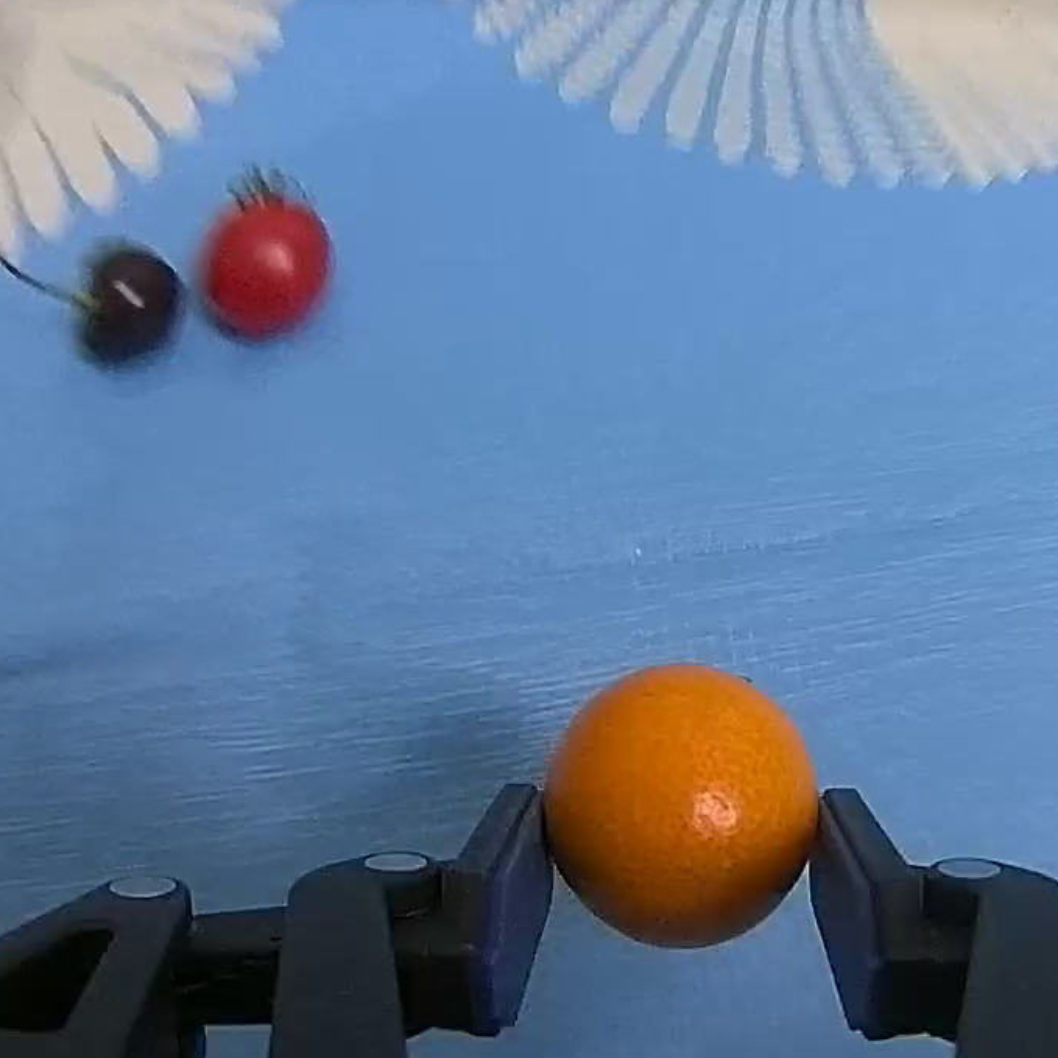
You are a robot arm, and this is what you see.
Prompt: If a person looks straight into the lens, is the small red fruit near <264, 270> on their right side relative to the orange near <680, 784>?
Response: yes

Prompt: If this photo were turned upside down, which would then appear lower in it: the small red fruit near <264, 270> or the orange near <680, 784>?
Response: the small red fruit

Prompt: Putting the small red fruit near <264, 270> into the spot the orange near <680, 784> currently occupies means moving it which way in the image, left or right?
Response: right

Prompt: Which side of the photo, bottom or top, should a crop start from so that the orange near <680, 784> disappears before the small red fruit near <264, 270>?
Response: bottom

Prompt: Does reaching the orange near <680, 784> with the camera take a longer move than reaching the small red fruit near <264, 270>?
Response: no

